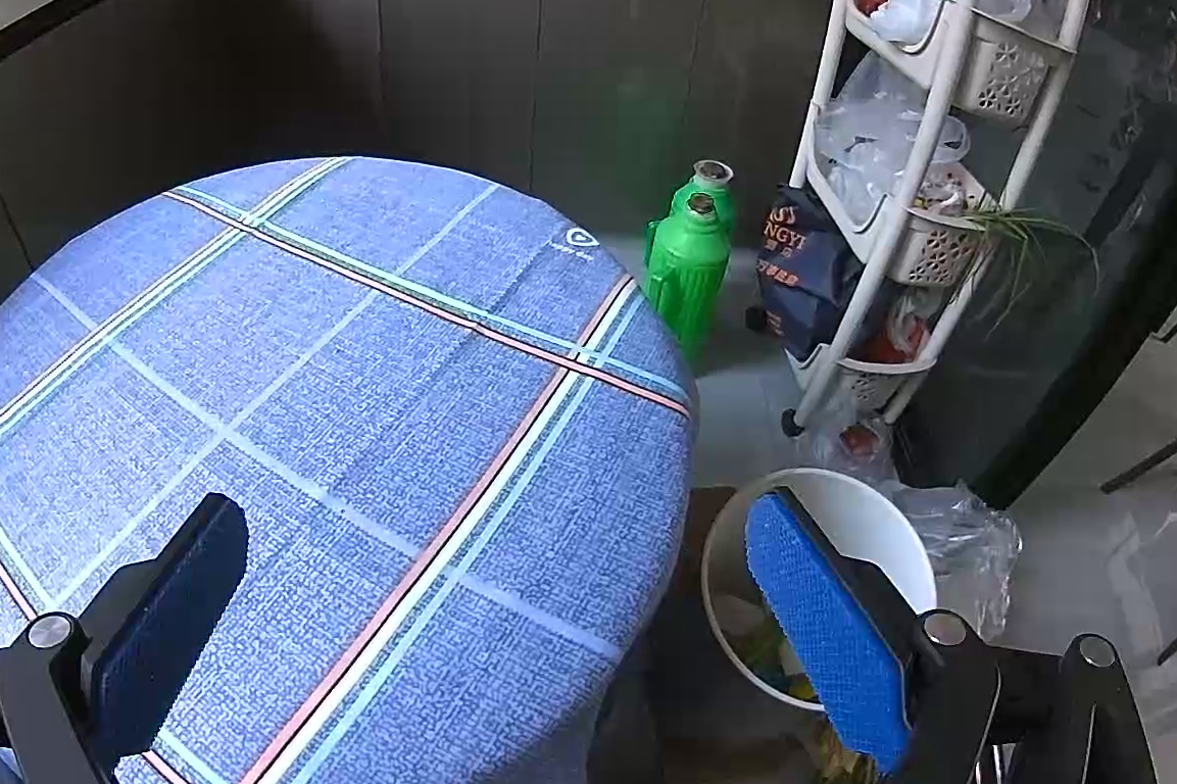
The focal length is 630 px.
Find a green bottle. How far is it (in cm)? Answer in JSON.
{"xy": [690, 240], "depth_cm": 95.0}
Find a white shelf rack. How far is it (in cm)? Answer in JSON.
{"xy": [1002, 69], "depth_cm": 53.4}
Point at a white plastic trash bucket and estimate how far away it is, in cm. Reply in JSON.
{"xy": [854, 517], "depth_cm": 43.6}
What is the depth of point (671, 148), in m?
1.212
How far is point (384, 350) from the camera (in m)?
0.402
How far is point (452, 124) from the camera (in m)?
1.211
